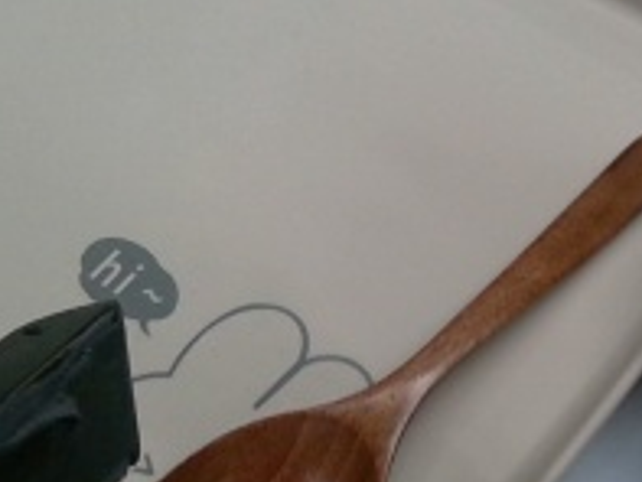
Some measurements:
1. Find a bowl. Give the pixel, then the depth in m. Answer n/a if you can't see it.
n/a
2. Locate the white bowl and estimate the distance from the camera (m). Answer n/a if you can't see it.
n/a
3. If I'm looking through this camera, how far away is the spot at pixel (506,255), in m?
0.183
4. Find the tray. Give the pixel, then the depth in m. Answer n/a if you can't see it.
(57,89), 0.238 m
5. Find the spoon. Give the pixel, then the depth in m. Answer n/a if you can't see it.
(382,415), 0.151 m
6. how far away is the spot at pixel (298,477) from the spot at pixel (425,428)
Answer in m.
0.034
